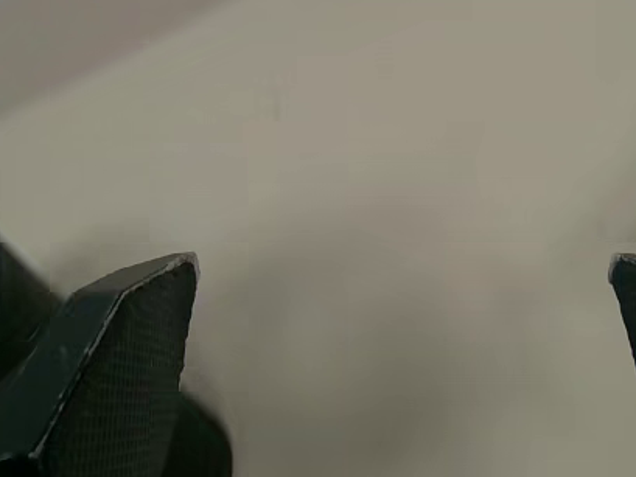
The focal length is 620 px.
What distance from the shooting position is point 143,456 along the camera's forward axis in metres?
0.080

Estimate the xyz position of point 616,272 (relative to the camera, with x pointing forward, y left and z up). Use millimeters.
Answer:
(99, -49, -6)

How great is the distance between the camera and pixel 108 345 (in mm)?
70

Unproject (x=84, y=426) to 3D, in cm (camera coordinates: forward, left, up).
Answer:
(6.5, 2.4, -1.9)

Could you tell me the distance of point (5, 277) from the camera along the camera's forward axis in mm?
135

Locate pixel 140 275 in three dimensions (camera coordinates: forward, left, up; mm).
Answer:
(87, 24, -5)

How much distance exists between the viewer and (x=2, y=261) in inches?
5.44

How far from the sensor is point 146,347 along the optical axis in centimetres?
8.2

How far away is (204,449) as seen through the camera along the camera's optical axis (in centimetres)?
21.1

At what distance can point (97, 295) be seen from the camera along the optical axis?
76 mm

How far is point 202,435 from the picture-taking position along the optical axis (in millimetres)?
212

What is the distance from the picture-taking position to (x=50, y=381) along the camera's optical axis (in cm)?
6.4
